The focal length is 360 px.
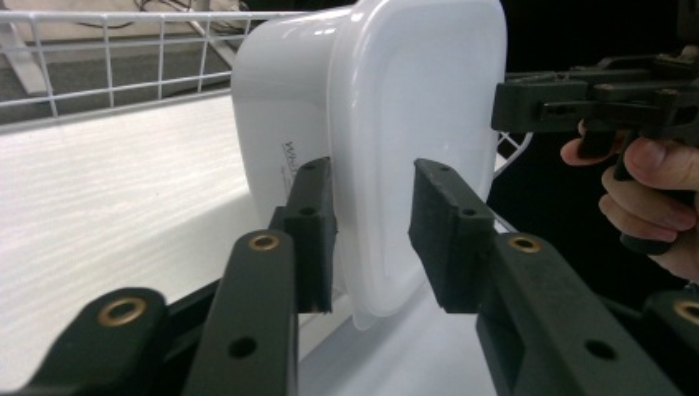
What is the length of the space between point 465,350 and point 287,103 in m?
0.378

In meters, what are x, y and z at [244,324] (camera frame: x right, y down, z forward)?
(-0.016, 0.020, 0.055)

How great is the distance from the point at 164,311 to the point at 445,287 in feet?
0.208

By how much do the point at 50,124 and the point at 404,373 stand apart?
46.8cm

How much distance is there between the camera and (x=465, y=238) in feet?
0.271

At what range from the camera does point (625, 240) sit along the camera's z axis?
21.8cm

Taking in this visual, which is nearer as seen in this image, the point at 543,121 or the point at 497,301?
the point at 497,301

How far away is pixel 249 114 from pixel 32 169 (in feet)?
0.969

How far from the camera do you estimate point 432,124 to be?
0.173m

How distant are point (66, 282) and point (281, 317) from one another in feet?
1.093

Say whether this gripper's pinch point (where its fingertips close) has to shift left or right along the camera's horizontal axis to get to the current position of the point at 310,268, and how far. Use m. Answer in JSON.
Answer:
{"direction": "left", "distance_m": 0.019}

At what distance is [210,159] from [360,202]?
1.131ft

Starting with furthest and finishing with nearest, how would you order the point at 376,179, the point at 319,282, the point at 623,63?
the point at 623,63 > the point at 376,179 > the point at 319,282

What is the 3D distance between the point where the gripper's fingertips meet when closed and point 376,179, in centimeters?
3.3

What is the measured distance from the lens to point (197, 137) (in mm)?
450

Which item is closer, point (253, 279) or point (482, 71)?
point (253, 279)

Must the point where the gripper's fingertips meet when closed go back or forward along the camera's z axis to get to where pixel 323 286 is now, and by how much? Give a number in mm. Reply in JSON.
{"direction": "back", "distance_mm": 26}

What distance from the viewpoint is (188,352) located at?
65 mm

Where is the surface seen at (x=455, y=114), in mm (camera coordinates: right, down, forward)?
(55, -42, 182)

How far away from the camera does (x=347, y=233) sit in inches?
6.07

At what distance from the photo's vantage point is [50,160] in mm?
360

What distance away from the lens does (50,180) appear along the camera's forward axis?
0.347 m

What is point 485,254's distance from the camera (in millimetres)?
84

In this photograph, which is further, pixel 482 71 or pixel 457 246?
pixel 482 71

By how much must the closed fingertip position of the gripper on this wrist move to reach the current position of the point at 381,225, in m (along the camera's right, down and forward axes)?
(0.004, 0.006, 0.047)

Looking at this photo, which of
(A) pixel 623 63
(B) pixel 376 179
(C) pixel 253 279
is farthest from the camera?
(A) pixel 623 63

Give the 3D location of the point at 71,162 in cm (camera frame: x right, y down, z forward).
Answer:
(-28.6, -3.6, 36.6)
